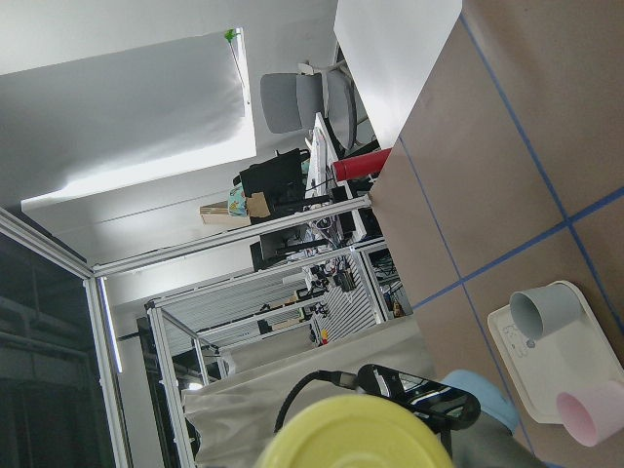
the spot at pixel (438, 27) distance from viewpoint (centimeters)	104.2
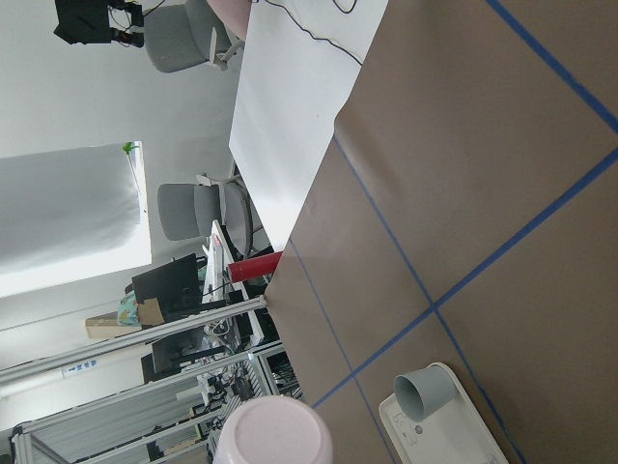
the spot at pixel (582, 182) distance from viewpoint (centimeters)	48.3
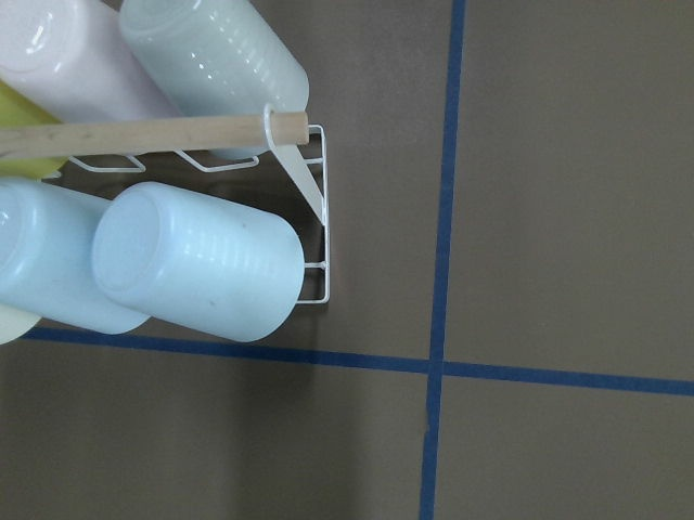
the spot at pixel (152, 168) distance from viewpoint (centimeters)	38.4
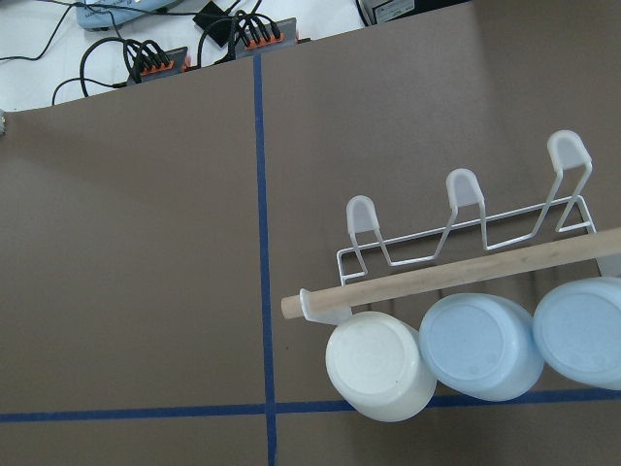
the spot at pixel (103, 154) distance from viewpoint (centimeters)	56.9
